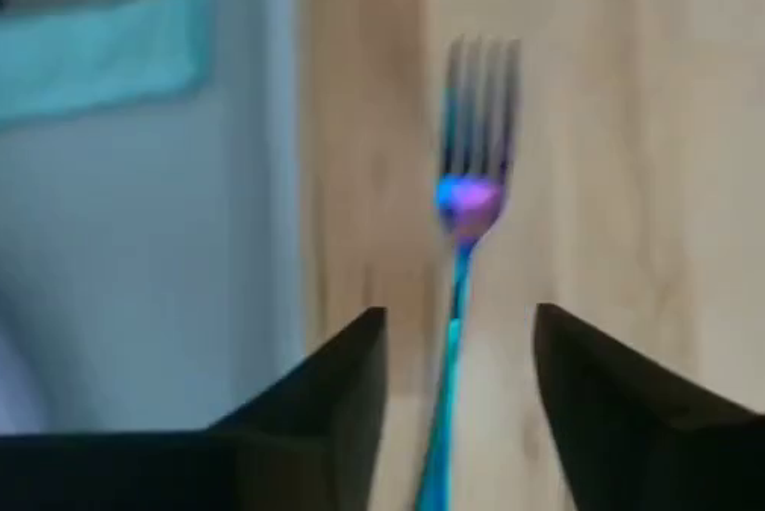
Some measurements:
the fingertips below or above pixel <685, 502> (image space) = above
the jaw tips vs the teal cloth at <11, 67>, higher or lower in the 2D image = lower
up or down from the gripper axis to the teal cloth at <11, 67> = up
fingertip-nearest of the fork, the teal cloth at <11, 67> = fork
